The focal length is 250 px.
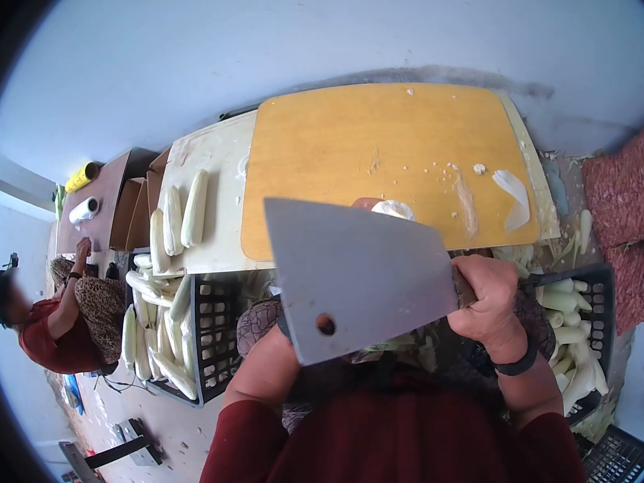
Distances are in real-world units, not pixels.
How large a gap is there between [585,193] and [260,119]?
1121 mm

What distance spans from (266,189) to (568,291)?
30.81 inches

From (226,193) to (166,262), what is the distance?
0.217m

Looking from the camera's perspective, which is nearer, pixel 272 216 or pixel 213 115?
pixel 272 216

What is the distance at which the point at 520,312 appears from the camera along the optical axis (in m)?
0.290

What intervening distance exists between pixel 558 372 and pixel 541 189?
463 mm

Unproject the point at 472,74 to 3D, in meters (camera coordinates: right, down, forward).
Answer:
(0.348, -0.409, 0.410)

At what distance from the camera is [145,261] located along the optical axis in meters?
0.604

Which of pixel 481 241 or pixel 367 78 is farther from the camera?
pixel 367 78

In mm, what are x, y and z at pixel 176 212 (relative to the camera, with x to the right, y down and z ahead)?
(-344, -66, 505)

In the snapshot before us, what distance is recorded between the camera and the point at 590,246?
1.585 ft

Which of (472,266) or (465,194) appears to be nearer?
(472,266)

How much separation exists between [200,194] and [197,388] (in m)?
0.485

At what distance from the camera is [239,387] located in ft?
0.853

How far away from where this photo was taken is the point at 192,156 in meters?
0.575

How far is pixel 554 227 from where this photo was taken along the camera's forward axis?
0.346m

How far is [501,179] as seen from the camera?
377 millimetres

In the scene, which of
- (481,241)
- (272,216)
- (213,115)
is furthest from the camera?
(213,115)

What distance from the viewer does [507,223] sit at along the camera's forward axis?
0.360 m

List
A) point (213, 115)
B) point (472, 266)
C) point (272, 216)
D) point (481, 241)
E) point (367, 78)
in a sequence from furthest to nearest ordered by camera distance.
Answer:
point (213, 115)
point (367, 78)
point (481, 241)
point (472, 266)
point (272, 216)

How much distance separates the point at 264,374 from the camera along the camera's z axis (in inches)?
10.10

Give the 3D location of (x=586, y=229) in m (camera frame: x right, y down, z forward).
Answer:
(0.911, -0.046, 0.483)

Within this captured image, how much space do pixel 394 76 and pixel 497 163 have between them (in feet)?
1.028
